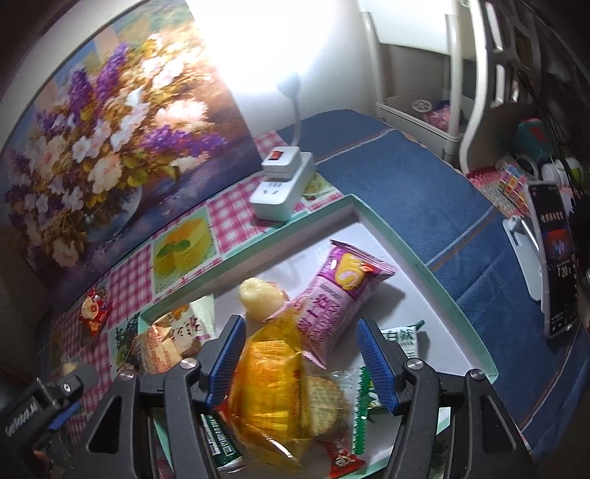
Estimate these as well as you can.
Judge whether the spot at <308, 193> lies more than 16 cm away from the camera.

Yes

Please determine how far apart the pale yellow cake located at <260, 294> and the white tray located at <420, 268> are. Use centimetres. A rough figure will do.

Approx. 14 cm

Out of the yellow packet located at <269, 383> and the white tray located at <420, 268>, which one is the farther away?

The white tray

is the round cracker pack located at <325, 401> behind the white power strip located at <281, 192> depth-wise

No

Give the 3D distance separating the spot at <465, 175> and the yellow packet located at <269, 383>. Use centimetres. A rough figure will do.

Approx. 37 cm

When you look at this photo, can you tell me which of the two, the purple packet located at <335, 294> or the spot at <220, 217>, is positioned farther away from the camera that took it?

The spot at <220, 217>

